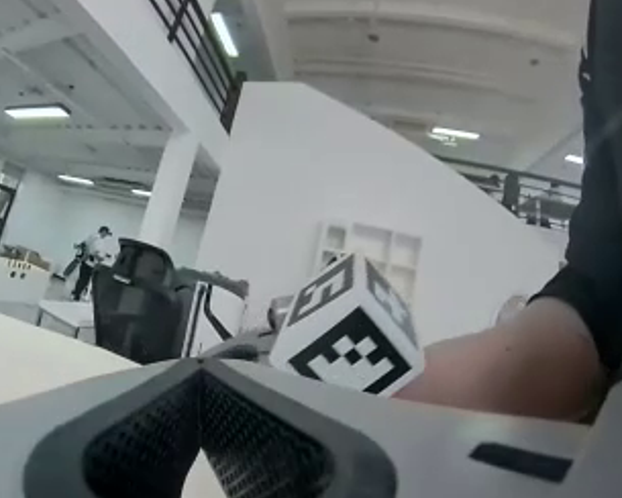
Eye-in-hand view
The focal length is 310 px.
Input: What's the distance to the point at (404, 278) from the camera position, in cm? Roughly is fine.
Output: 310
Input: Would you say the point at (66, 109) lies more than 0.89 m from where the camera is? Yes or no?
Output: yes
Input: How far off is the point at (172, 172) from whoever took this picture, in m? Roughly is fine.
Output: 2.71
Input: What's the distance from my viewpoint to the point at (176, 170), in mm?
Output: 2718
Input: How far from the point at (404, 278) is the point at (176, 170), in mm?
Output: 2441
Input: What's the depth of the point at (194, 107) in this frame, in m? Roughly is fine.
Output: 2.60
